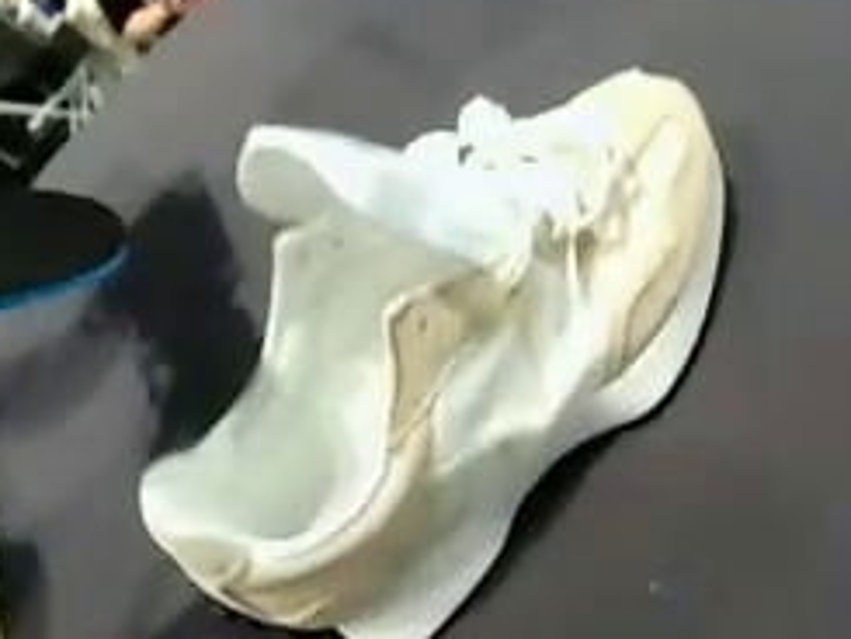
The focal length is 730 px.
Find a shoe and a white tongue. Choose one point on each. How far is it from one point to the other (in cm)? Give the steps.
Shoe: at (491, 289), depth ≈ 22.9 cm
White tongue: at (408, 185), depth ≈ 20.3 cm
Gap across the image ≈ 3.7 cm
Depth gap = 22.9 - 20.3 = 2.6 cm
Distance = sqrt(gap across the image^2 + depth gap^2) = sqrt(3.7^2 + 2.6^2) = 4.5 cm
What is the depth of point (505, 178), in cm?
24.4
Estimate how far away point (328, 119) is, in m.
0.51
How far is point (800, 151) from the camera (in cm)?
29.5
